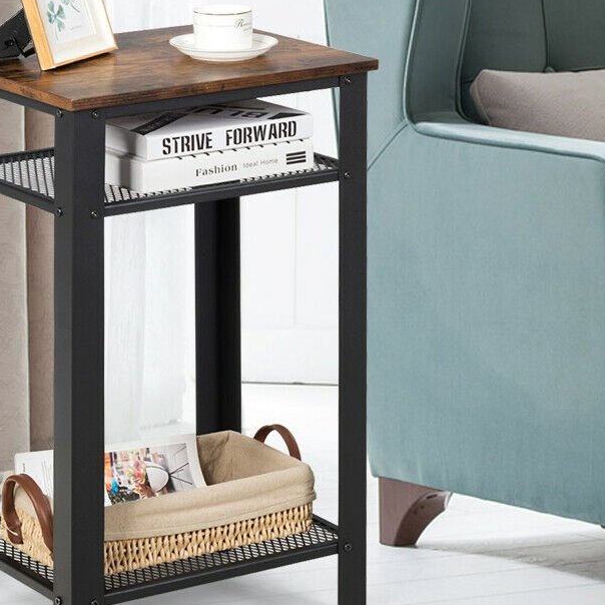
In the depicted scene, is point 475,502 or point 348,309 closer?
point 348,309

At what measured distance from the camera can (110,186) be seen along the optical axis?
4.57 m

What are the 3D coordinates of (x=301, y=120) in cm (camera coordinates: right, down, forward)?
(0, -22, 468)

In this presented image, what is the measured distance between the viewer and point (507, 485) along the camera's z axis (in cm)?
520

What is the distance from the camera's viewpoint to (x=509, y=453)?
5.18 meters

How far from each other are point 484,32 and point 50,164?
911mm

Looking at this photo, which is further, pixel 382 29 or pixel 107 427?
pixel 107 427

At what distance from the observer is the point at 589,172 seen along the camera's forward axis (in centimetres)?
478

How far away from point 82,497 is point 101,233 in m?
0.31

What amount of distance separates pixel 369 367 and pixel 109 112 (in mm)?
1212

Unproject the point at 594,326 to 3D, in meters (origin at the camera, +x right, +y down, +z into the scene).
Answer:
(0.37, 0.03, 4.90)

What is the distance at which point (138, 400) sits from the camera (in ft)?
21.2

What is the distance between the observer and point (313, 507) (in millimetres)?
5843

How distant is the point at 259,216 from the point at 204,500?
241cm

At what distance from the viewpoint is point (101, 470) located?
452 cm

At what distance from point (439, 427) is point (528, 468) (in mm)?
222

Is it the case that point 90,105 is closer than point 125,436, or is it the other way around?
point 90,105

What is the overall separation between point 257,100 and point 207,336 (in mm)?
539

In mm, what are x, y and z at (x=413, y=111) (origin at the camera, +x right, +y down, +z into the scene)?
(153, -264, 5314)

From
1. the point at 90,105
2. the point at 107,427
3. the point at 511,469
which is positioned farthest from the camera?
the point at 107,427

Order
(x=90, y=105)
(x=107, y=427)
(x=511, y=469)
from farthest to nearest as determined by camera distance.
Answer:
(x=107, y=427) > (x=511, y=469) > (x=90, y=105)

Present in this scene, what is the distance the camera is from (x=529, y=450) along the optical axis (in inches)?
202

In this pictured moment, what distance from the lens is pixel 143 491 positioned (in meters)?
4.93
